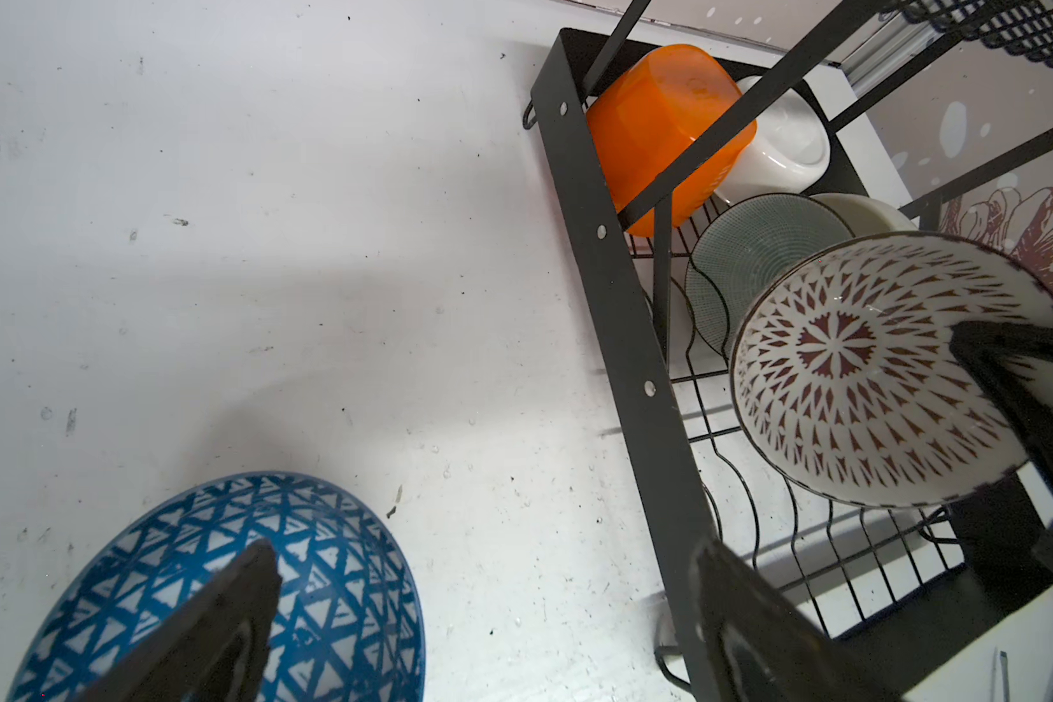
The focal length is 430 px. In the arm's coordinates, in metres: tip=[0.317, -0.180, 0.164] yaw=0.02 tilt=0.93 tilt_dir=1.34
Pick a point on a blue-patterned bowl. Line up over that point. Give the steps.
Blue-patterned bowl: at (342, 669)
Spot straight below the gripper: (385, 537)
Offset right in the image ≈ -0.018 m
Offset up in the image ≈ -0.043 m
Image right, in the arm's axes = (cos(yaw), sin(yaw)) = (cos(0.02), sin(0.02)) = (1.000, 0.020)
Image up, in the arm's axes = (-sin(yaw), cos(yaw)) = (-0.020, 1.000)
Move = offset right × image right + offset up × image up = -0.018 × (1.000, 0.020) + (-0.043) × (-0.020, 1.000) = (-0.017, -0.043) m
New position = tip + move = (0.317, -0.180) + (-0.017, -0.043) = (0.300, -0.223) m
Distance to move = √((-0.017)² + (-0.043)²) = 0.046 m
Lined up before the move (within 0.02 m)? 0.046 ≥ 0.02, so no
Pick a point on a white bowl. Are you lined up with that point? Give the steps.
White bowl: at (784, 160)
Spot straight below the gripper: (385, 537)
Offset right in the image ≈ 0.279 m
Offset up in the image ≈ 0.246 m
Image right, in the arm's axes = (cos(yaw), sin(yaw)) = (cos(0.02), sin(0.02)) = (1.000, 0.020)
Image up, in the arm's axes = (-sin(yaw), cos(yaw)) = (-0.020, 1.000)
Move = offset right × image right + offset up × image up = 0.279 × (1.000, 0.020) + 0.246 × (-0.020, 1.000) = (0.274, 0.252) m
New position = tip + move = (0.317, -0.180) + (0.274, 0.252) = (0.591, 0.072) m
Distance to move = √(0.274² + 0.252²) = 0.372 m
Lined up (within 0.02 m)? 0.372 ≥ 0.02, so no
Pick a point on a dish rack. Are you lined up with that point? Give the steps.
Dish rack: at (903, 582)
Spot straight below the gripper: (385, 537)
Offset right in the image ≈ 0.379 m
Offset up in the image ≈ -0.036 m
Image right, in the arm's axes = (cos(yaw), sin(yaw)) = (cos(0.02), sin(0.02)) = (1.000, 0.020)
Image up, in the arm's axes = (-sin(yaw), cos(yaw)) = (-0.020, 1.000)
Move = offset right × image right + offset up × image up = 0.379 × (1.000, 0.020) + (-0.036) × (-0.020, 1.000) = (0.380, -0.028) m
New position = tip + move = (0.317, -0.180) + (0.380, -0.028) = (0.697, -0.208) m
Distance to move = √(0.380² + (-0.028)²) = 0.381 m
Lined up (within 0.02 m)? 0.381 ≥ 0.02, so no
